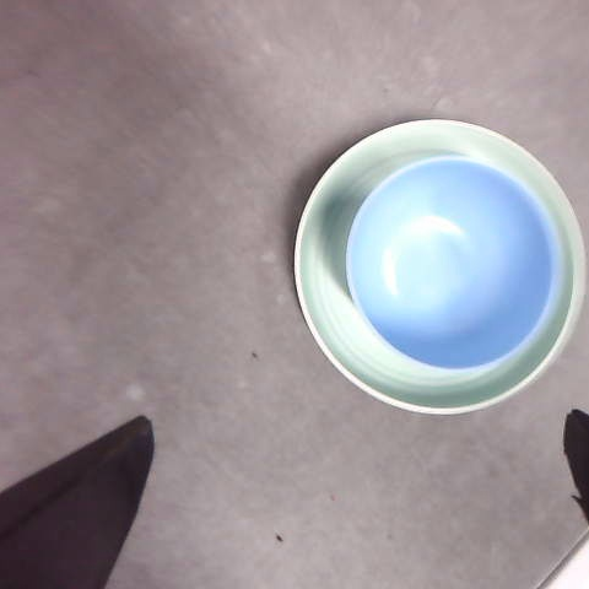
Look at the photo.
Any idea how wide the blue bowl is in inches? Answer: 5.4 inches
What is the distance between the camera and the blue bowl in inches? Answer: 15.8 inches
